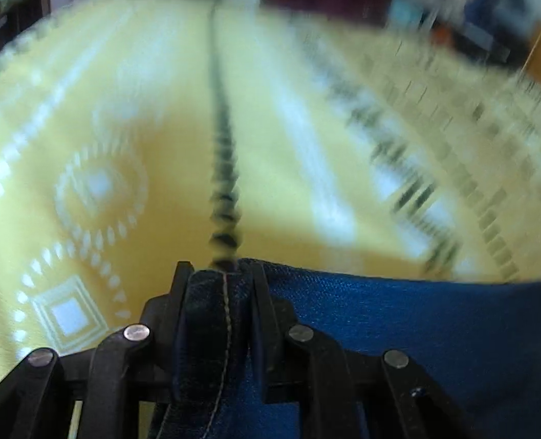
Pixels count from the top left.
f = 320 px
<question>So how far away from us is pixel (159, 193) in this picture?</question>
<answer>About 8.3 inches.</answer>
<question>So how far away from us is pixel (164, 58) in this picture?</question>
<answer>About 14.2 inches.</answer>
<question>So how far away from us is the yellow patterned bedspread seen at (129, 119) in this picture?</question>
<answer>About 10.0 inches.</answer>
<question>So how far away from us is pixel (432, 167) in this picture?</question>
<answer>About 14.2 inches.</answer>
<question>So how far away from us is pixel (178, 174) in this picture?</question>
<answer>About 8.9 inches.</answer>
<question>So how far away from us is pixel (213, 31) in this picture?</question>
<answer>About 18.9 inches.</answer>
